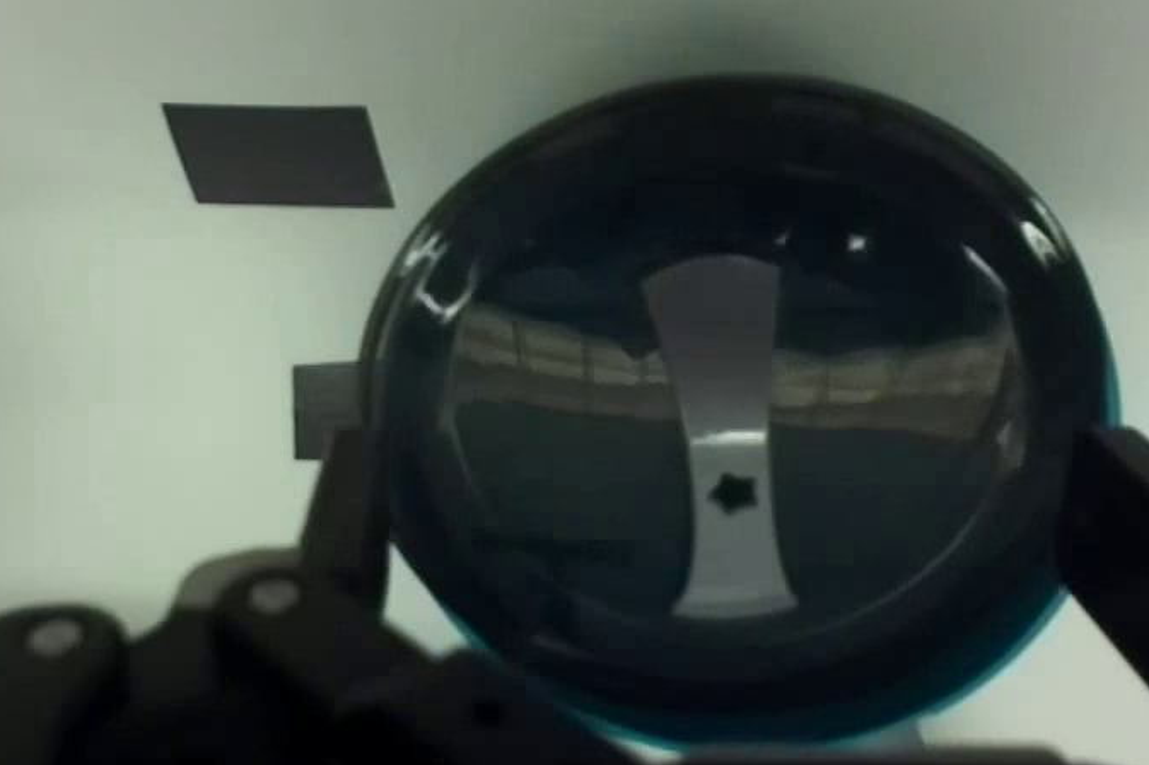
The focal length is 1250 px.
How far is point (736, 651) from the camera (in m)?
0.200
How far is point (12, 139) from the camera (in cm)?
22.6
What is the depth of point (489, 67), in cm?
21.0
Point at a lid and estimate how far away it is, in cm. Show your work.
Position in the image: (740, 347)
Edge pixels: (368, 413), (1106, 403)
Size in pixels = √((1106 − 368)² + (413 − 403)²) = 738 px
Real size ≈ 10.9 cm
Depth = focal length × real size ÷ size in pixels = 1250 × 10.9 ÷ 738 = 18.5 cm
